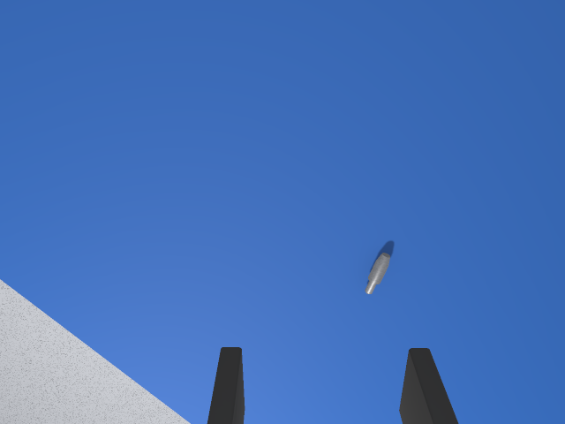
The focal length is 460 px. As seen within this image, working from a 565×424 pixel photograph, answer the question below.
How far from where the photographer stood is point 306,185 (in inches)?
11.77

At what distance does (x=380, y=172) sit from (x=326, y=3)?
0.106 meters

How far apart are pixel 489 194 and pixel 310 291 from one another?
138mm

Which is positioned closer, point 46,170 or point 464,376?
point 46,170

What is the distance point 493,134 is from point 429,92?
5.0 cm

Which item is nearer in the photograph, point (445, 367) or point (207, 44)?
point (207, 44)

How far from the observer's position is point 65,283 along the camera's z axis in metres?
0.334

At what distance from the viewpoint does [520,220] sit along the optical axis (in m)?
0.306

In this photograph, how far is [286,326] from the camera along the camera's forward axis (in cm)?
34.7

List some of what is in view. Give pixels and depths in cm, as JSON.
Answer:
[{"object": "plug", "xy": [378, 272], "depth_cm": 31.5}]

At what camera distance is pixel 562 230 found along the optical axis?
1.013ft

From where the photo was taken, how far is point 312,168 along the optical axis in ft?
0.964

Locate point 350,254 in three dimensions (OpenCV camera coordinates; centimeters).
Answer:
(4.7, 3.0, 32.0)

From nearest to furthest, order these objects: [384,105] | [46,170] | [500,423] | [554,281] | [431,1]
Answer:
[431,1], [384,105], [46,170], [554,281], [500,423]

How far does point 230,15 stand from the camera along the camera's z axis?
25.7 centimetres

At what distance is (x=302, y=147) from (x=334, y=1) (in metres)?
0.085

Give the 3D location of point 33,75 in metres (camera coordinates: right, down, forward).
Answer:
(-0.147, -0.081, 0.273)

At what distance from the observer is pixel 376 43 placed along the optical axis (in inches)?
10.30
